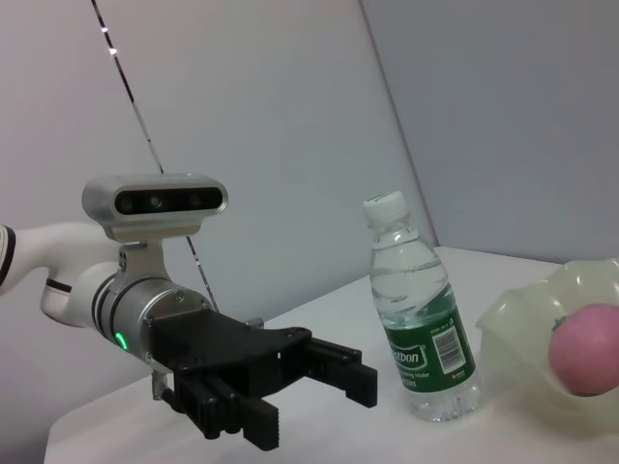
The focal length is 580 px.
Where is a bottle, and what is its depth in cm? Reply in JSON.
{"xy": [411, 289], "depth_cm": 42.9}
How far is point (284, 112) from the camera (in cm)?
82.9
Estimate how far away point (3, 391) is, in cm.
73.5
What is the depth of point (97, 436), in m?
0.64
